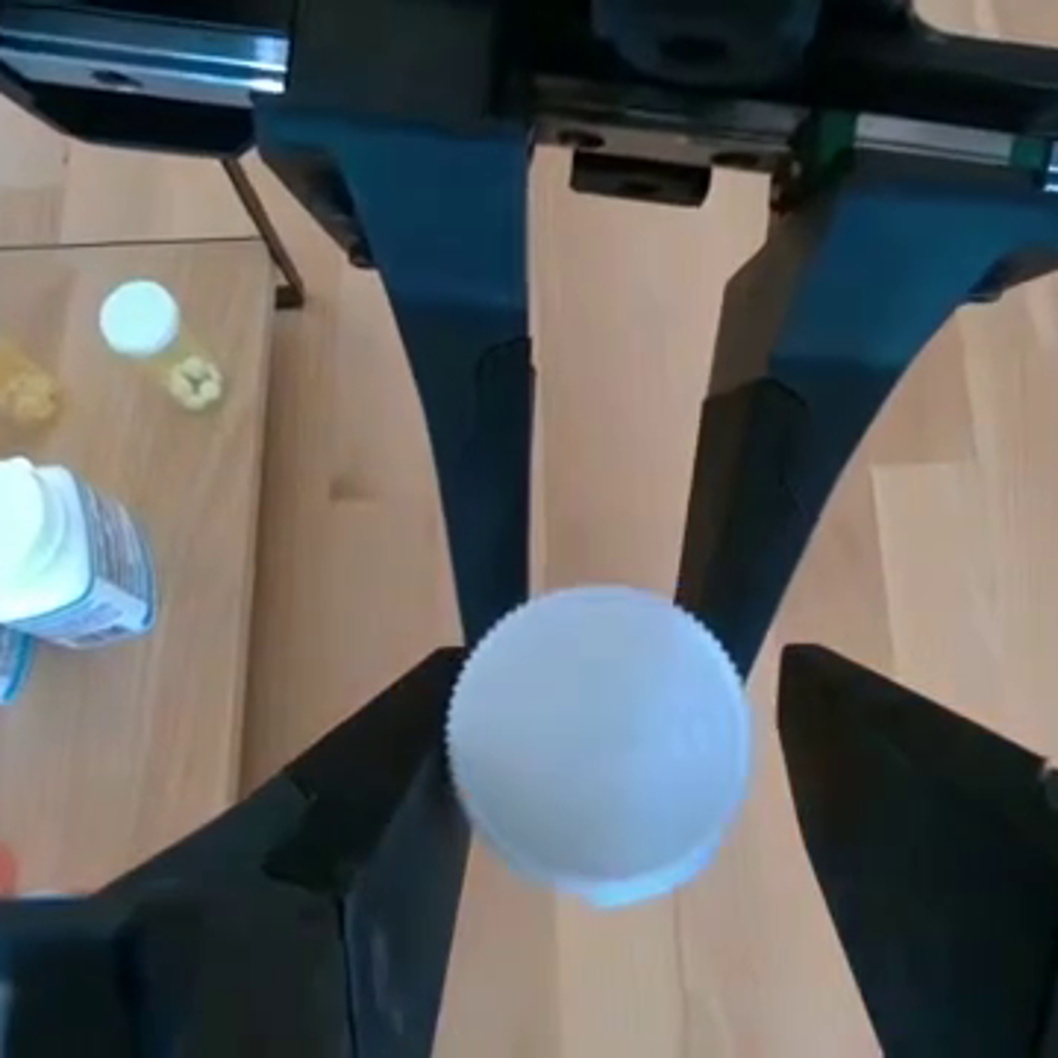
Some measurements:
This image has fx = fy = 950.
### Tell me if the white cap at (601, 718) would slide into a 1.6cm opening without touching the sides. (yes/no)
No

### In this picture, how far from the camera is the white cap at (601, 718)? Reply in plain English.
Around 8.6cm.

